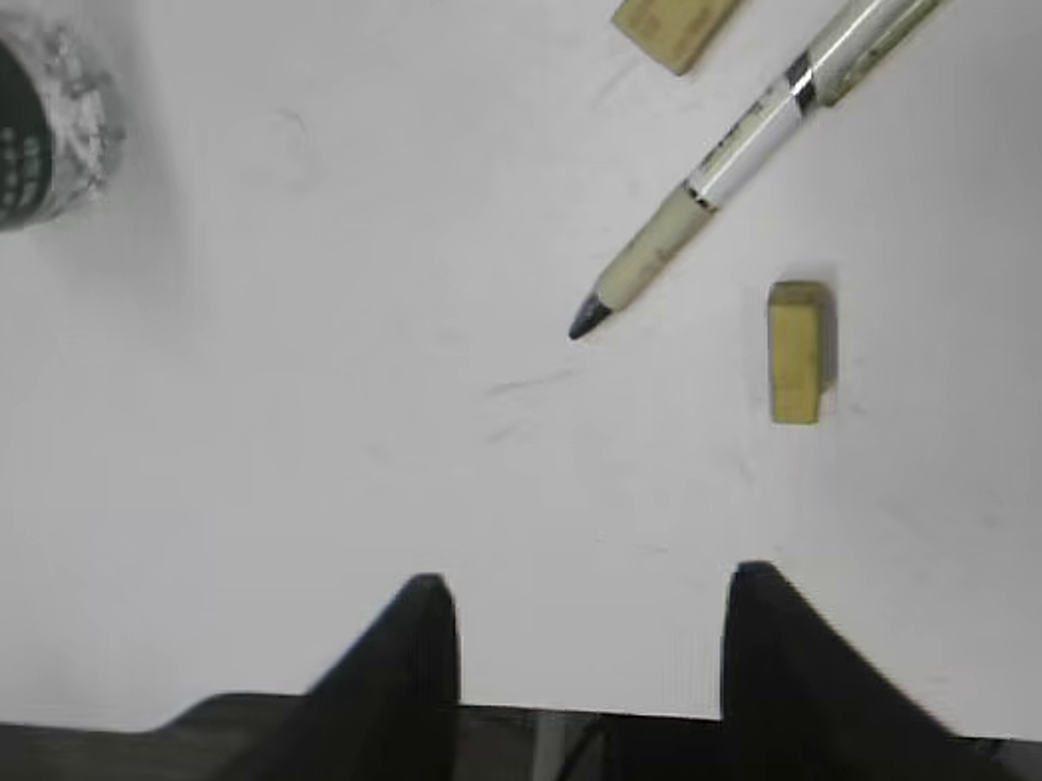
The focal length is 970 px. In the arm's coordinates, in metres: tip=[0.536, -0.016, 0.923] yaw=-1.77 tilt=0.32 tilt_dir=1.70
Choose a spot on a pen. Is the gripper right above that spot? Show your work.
Pen: at (846, 64)
Where the gripper would land: (758, 254)
Offset right in the image ≈ 0.015 m
Offset up in the image ≈ 0.045 m
Image right, in the arm's axes = (cos(yaw), sin(yaw)) = (cos(-1.77), sin(-1.77)) = (-0.198, -0.980)
Image up, in the arm's axes = (-sin(yaw), cos(yaw)) = (0.980, -0.198)
Move = offset right · image right + offset up · image up = 0.015 · (-0.198, -0.980) + 0.045 · (0.980, -0.198) = (0.041, -0.024) m
New position = tip + move = (0.536, -0.016) + (0.041, -0.024) = (0.577, -0.040) m
Length of the move = √(0.041² + (-0.024)²) = 0.048 m
Lined up (within 0.02 m)? 0.048 ≥ 0.02, so no
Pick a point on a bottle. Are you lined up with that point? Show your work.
Bottle: at (42, 124)
Where the gripper would land: (758, 254)
Offset right in the image ≈ -0.182 m
Offset up in the image ≈ 0.026 m
Image right, in the arm's axes = (cos(yaw), sin(yaw)) = (cos(-1.77), sin(-1.77)) = (-0.198, -0.980)
Image up, in the arm's axes = (-sin(yaw), cos(yaw)) = (0.980, -0.198)
Move = offset right · image right + offset up · image up = -0.182 · (-0.198, -0.980) + 0.026 · (0.980, -0.198) = (0.062, 0.173) m
New position = tip + move = (0.536, -0.016) + (0.062, 0.173) = (0.598, 0.157) m
Length of the move = √(0.062² + 0.173²) = 0.184 m
Lined up (within 0.02 m)? 0.184 ≥ 0.02, so no
